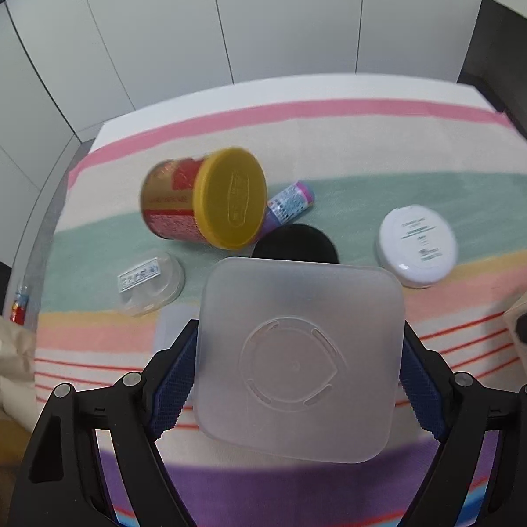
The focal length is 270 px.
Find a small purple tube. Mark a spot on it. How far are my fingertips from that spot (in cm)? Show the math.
Where the fingertips would meet: at (294, 323), depth ≈ 13.1 cm
Small purple tube: at (289, 204), depth ≈ 17.2 cm
Ahead = object depth - fingertip depth = 17.2 - 13.1 = 4.1 cm
Right of the fingertips ≈ -0.3 cm
Down from the fingertips ≈ -6.6 cm
Straight-line distance = sqrt(ahead^2 + right^2 + down^2) = sqrt(4.1^2 + (-0.3)^2 + (-6.6)^2) = 7.8 cm
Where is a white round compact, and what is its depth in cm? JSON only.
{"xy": [419, 246], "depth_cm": 15.7}
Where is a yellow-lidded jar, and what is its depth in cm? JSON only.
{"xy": [206, 200], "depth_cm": 12.1}
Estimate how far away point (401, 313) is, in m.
0.095
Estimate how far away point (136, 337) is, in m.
0.153
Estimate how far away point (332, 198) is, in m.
0.194
